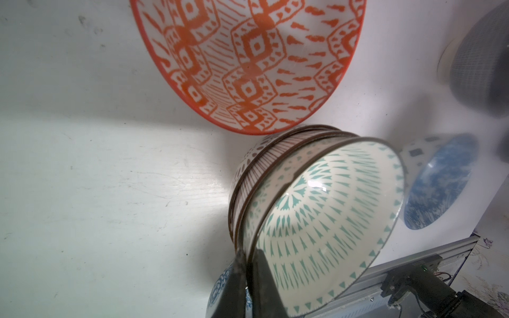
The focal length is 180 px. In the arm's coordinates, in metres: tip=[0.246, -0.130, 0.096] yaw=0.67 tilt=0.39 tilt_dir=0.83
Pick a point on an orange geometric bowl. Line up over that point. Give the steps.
Orange geometric bowl: pixel (253, 60)
Going straight down, the gripper lands at: (217, 178)
Gap right in the image: about 0.033 m
Gap up in the image: about 0.093 m
Image right, in the arm's axes = (cos(yaw), sin(yaw)) = (cos(0.67), sin(0.67)) = (0.784, 0.621)
Image up, in the arm's axes = (-sin(yaw), cos(yaw)) = (-0.621, 0.784)
Move = gap right * image right + gap up * image up = 0.033 * (0.784, 0.621) + 0.093 * (-0.621, 0.784) = (-0.032, 0.093) m
Goal = tip + move = (0.246, -0.130) + (-0.032, 0.093) = (0.214, -0.037) m
Distance to move = sqrt((-0.032)^2 + 0.093^2) = 0.098 m
Lined up before moving (within 0.02 m)? 0.098 >= 0.02, so no
